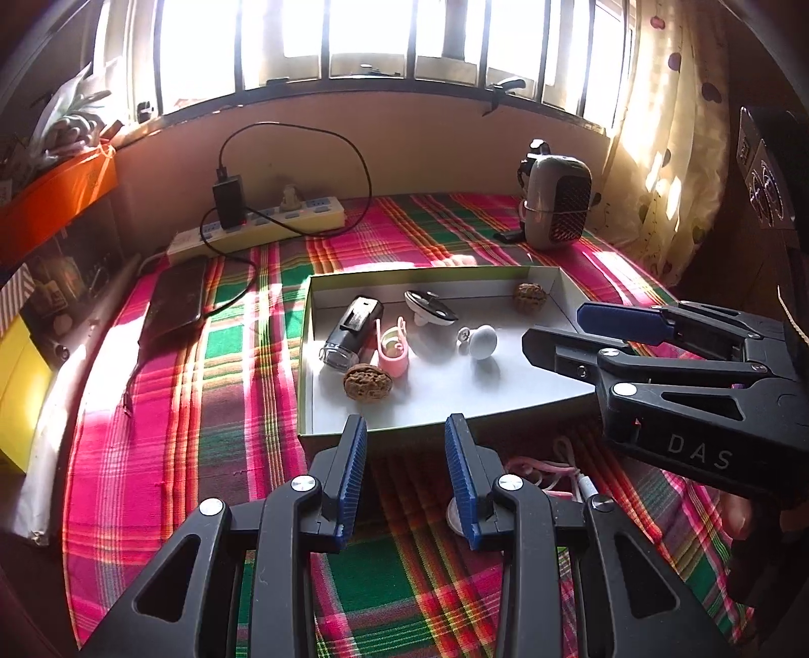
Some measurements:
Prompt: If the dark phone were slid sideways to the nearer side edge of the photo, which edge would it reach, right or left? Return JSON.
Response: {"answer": "left"}

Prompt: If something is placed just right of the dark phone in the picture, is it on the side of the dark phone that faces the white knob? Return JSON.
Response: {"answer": "yes"}

